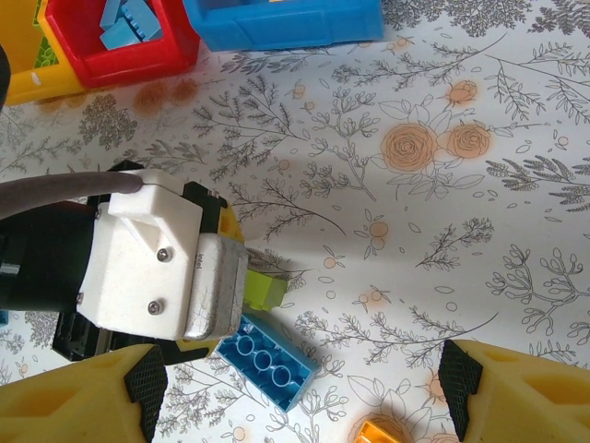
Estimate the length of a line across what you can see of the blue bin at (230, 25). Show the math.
Actual span ~ 15.0 cm
Edges: (192, 25), (383, 25)
Span in the image = 383 - 192 = 191 px
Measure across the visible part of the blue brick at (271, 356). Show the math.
Actual span ~ 3.4 cm
Edges: (251, 381), (285, 340)
Span in the image = sqrt((285 - 251)**2 + (381 - 340)**2) = 53 px
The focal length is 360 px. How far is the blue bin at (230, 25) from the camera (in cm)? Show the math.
Depth = focal length * actual span / span in the image = 360 * 15.0 / 191 = 28.3 cm
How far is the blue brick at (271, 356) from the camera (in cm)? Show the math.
Depth = focal length * actual span / span in the image = 360 * 3.4 / 53 = 23.1 cm
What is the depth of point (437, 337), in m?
0.227
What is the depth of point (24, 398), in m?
0.066
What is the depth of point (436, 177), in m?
0.253
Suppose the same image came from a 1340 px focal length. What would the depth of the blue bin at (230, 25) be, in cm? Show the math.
Depth = focal length * actual span / span in the image = 1340 * 15.0 / 191 = 105.2 cm
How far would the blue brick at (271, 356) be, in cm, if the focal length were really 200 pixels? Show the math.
Depth = focal length * actual span / span in the image = 200 * 3.4 / 53 = 12.8 cm
